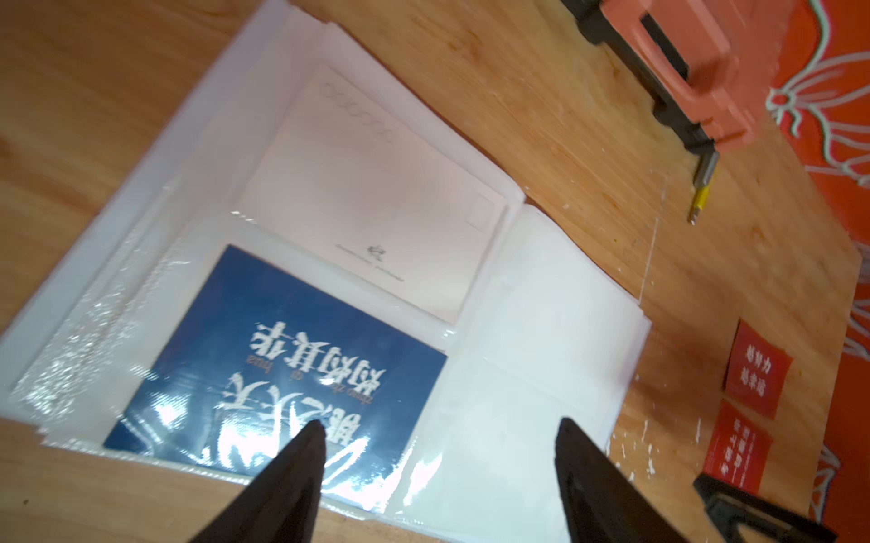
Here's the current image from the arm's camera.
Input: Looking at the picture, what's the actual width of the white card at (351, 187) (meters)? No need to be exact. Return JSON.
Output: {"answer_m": 0.10}
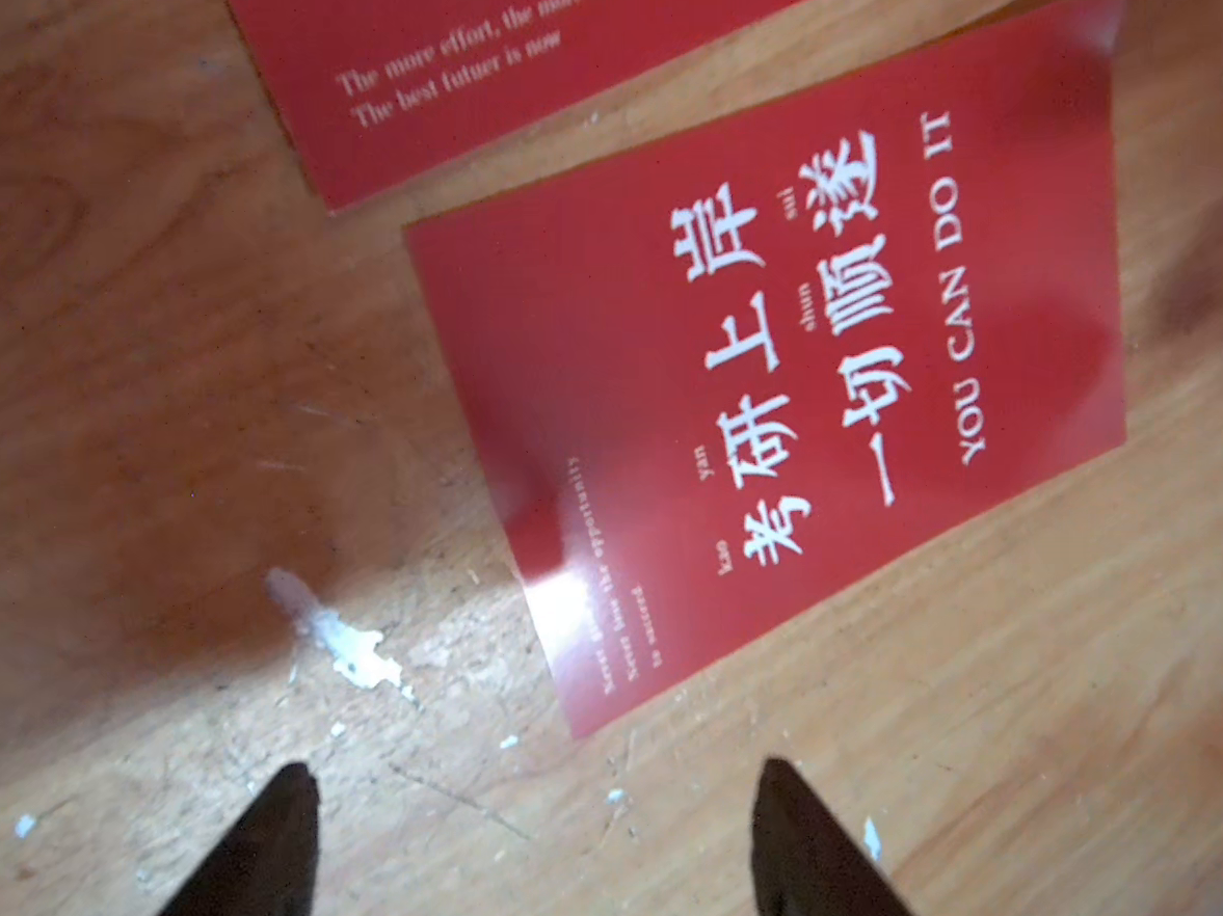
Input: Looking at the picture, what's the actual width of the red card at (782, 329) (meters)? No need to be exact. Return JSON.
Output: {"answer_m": 0.09}
